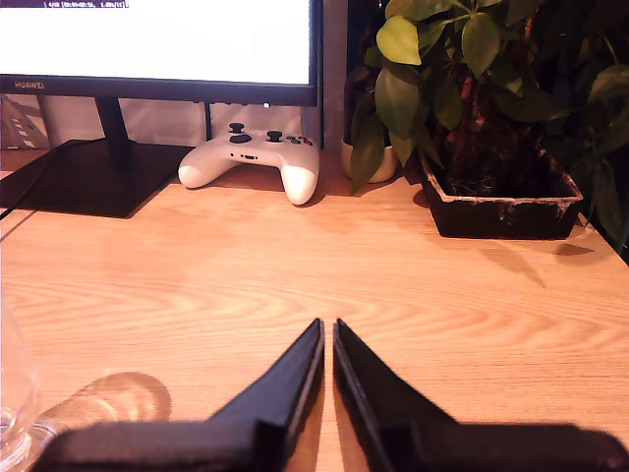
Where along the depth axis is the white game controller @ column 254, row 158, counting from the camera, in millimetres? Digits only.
485
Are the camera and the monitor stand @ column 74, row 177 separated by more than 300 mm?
yes
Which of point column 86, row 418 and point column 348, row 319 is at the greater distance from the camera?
point column 348, row 319
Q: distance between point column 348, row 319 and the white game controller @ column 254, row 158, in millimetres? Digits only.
238
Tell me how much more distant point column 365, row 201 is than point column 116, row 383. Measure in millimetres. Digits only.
201
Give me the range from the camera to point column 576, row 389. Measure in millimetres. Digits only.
267
